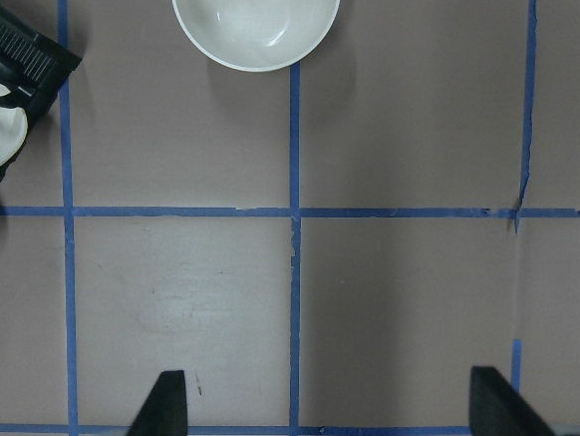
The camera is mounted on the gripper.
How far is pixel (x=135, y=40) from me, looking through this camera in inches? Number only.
18.5
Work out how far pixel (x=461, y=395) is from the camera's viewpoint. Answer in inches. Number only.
19.9
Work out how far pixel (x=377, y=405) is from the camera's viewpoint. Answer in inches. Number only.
19.9
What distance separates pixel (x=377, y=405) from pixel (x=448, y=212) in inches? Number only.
8.8
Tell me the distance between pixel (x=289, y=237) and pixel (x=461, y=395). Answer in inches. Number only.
10.1
